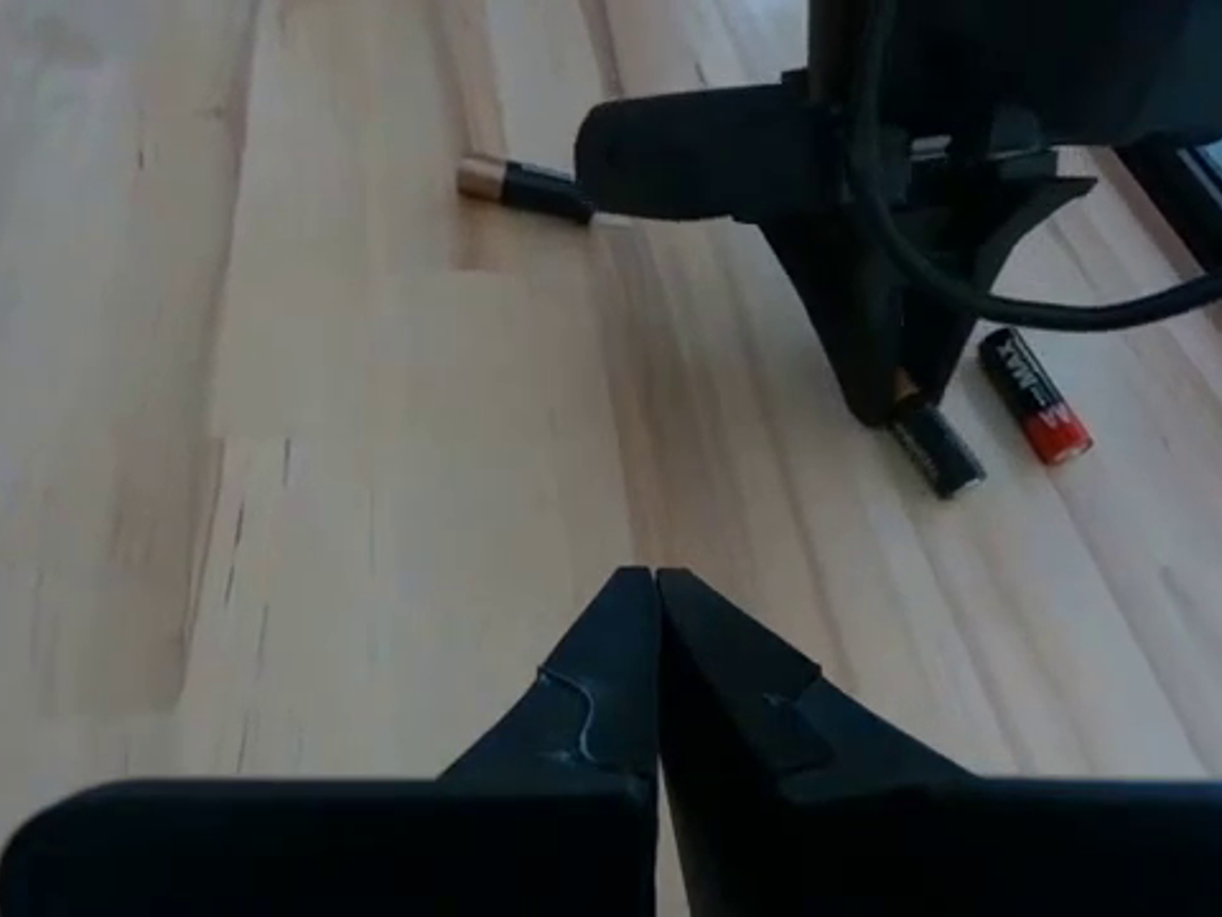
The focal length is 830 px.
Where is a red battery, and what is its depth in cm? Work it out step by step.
Location: (1029, 396)
Edges: (989, 334), (1071, 457)
Size in the image = sqrt((1071 - 989)^2 + (457 - 334)^2) = 148 px
Real size: about 4.9 cm
Depth = focal length * real size / size in the image = 830 * 4.9 / 148 = 27.5 cm
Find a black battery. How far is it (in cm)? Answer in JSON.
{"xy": [933, 452], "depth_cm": 25.0}
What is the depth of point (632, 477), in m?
0.235
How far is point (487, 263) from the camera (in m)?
0.271
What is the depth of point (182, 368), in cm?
22.8
